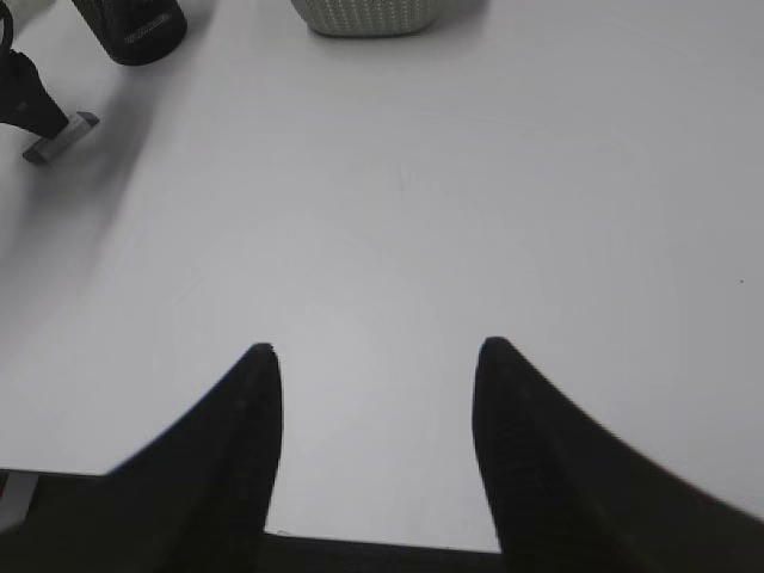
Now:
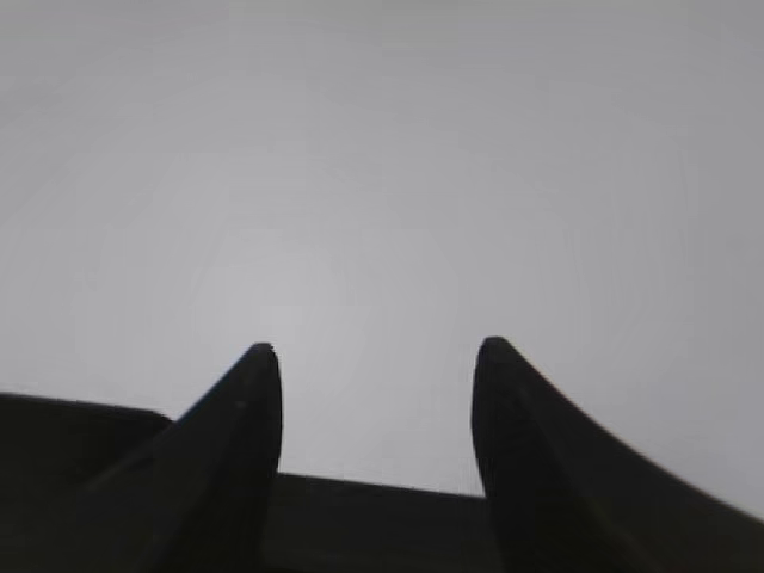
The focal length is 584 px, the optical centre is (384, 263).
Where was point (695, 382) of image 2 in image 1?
[720, 422]
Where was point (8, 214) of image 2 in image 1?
[47, 306]
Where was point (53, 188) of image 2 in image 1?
[86, 278]
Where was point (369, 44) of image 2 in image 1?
[371, 114]
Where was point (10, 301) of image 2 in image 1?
[51, 390]
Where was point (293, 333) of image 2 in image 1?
[316, 401]
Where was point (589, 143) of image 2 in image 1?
[590, 190]
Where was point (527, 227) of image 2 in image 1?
[536, 277]
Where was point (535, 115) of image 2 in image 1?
[535, 167]
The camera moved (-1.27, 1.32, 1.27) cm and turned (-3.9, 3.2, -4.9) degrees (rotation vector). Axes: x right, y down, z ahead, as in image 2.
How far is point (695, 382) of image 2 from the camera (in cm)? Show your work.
Match in image 1: (720, 422)
Lens distortion: small
Without the rotation = (720, 422) rotated by (3.9, -3.2, 4.9) degrees = (660, 401)
Disparity in x = 660 - 695 = -35 px
Pixels from centre = 660 - 384 = 276 px
Depth = (focal length × move right - pixels from centre × move ahead) / disparity = (584 × (-1.27) - 276 × 1.27) / (-35) = (-741.68 - 350.52) / (-35) = -1092.2 / (-35) = 31.2 cm
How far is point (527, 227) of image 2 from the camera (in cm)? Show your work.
Match in image 1: (536, 277)
Lens distortion: small
Without the rotation = (536, 277) rotated by (3.9, -3.2, 4.9) degrees = (502, 249)
Disparity in x = 502 - 527 = -25 px
Pixels from centre = 502 - 384 = 118 px
Depth = (focal length × move right - pixels from centre × move ahead) / disparity = (584 × (-1.27) - 118 × 1.27) / (-25) = (-741.68 - 149.86) / (-25) = -891.54 / (-25) = 35.7 cm
